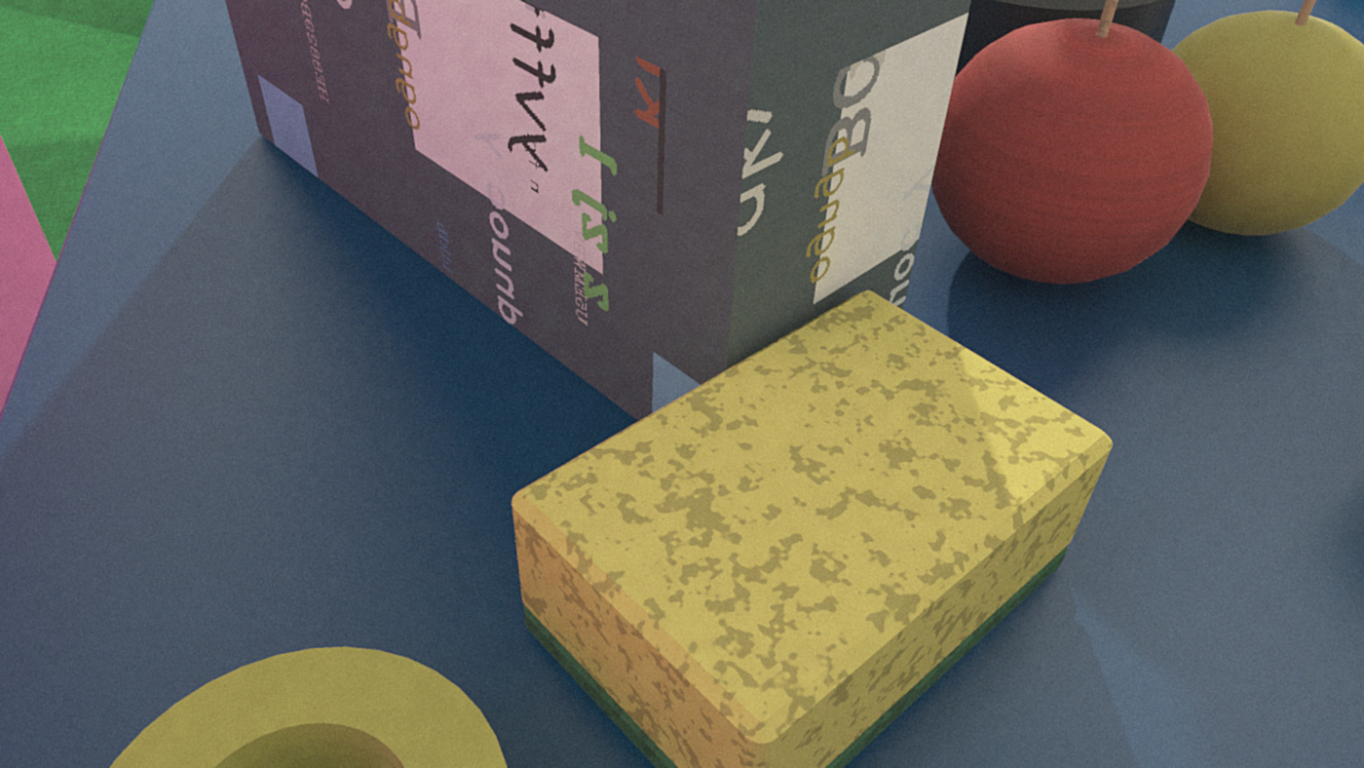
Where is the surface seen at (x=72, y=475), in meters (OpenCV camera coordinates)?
(-0.122, 0.018, 0.211)

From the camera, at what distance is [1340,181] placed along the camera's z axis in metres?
0.262

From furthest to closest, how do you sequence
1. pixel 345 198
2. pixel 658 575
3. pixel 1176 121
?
pixel 345 198
pixel 1176 121
pixel 658 575

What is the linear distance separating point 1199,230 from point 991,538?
0.579ft

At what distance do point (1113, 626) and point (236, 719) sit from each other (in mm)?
149

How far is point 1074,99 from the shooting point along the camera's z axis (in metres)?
0.231

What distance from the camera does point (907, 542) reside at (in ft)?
0.526

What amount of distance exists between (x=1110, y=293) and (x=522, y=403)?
153mm

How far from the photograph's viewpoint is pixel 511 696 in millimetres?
177

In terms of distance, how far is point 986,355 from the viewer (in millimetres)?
249

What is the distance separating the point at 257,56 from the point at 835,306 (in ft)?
0.598

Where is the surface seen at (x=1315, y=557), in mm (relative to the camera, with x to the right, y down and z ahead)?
(124, 34, 206)

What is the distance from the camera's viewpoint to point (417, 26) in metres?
0.220

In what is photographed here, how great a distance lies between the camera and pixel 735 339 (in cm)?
19.2

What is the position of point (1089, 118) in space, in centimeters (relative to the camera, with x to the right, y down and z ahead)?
(8.9, -5.8, 23.0)

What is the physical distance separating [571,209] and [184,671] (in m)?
0.109

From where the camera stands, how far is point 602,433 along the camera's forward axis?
0.739 feet

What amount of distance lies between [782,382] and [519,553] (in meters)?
0.055

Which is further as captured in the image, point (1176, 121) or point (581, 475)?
point (1176, 121)

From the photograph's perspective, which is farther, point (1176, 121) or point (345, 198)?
point (345, 198)

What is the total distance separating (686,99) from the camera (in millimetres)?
169

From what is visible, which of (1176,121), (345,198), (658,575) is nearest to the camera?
(658,575)
